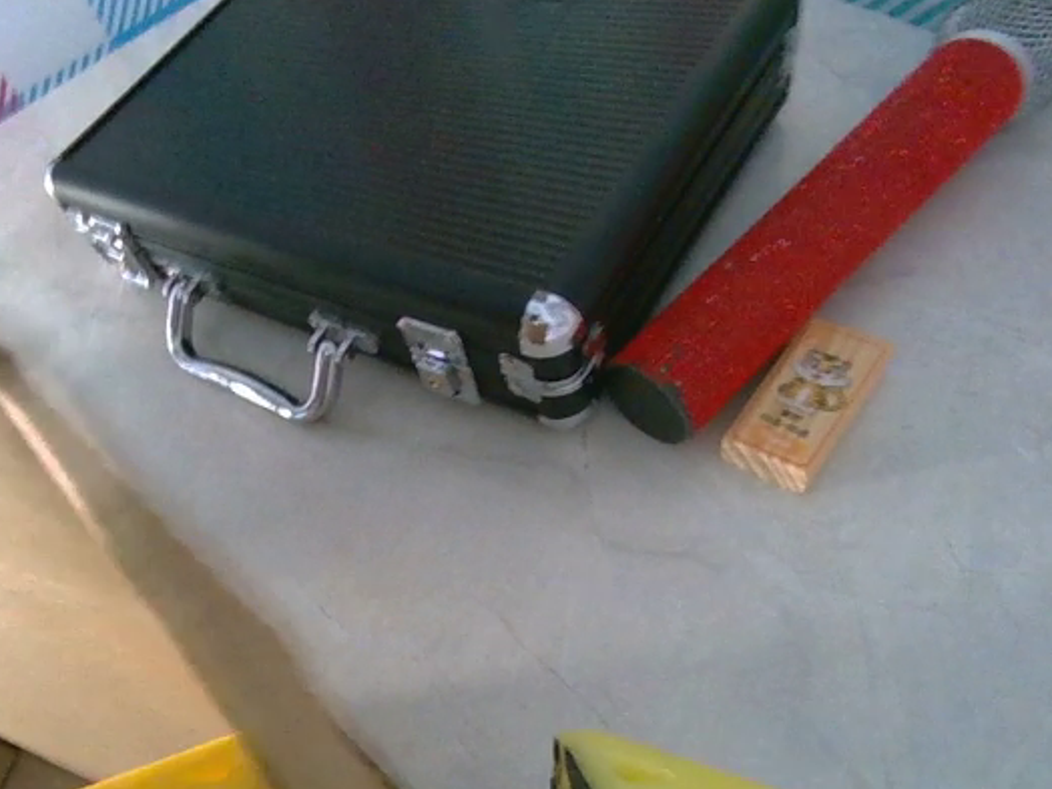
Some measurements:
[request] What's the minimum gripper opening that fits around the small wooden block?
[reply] 3 cm
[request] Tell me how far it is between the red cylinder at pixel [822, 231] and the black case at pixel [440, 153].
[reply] 14 cm
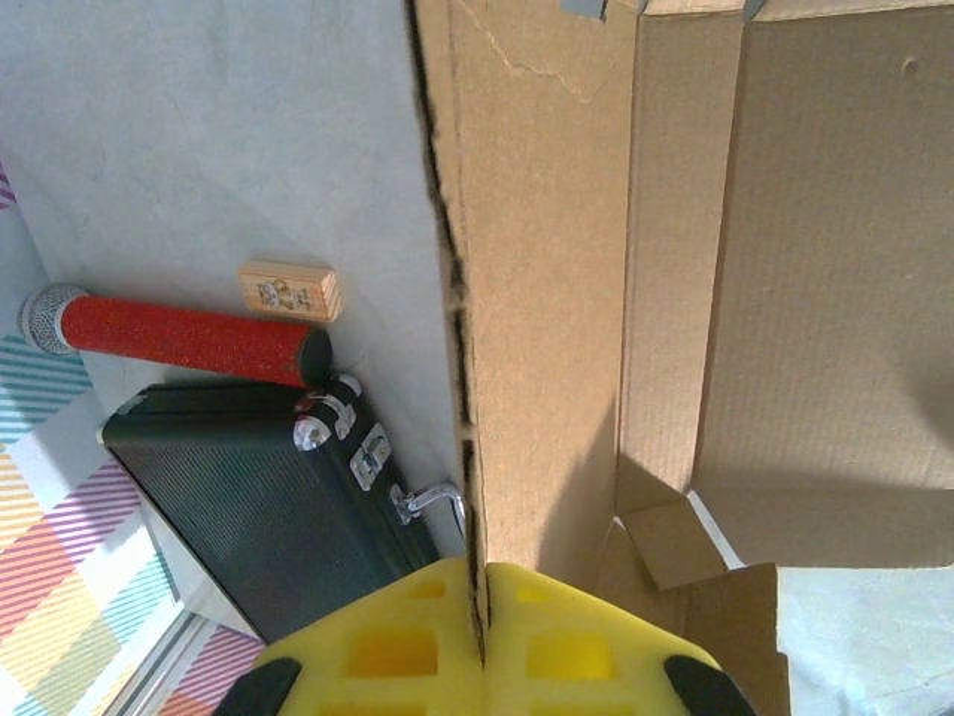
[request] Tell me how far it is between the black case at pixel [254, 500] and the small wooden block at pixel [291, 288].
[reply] 15 cm
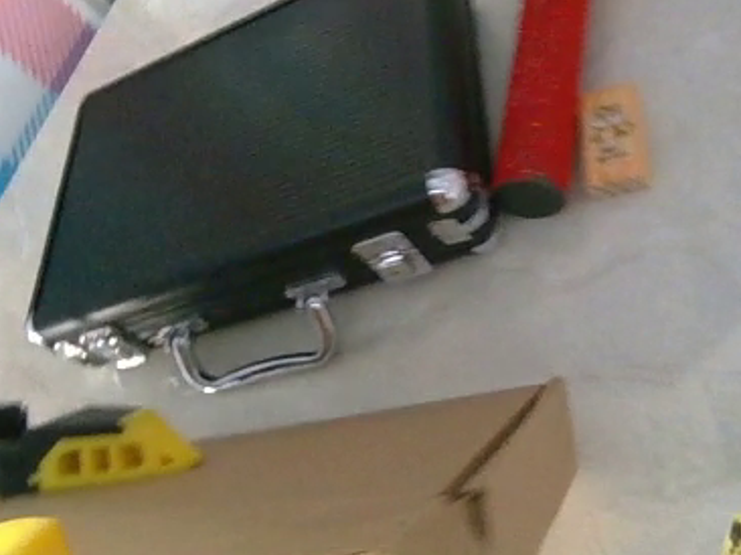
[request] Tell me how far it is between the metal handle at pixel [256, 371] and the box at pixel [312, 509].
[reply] 23 cm
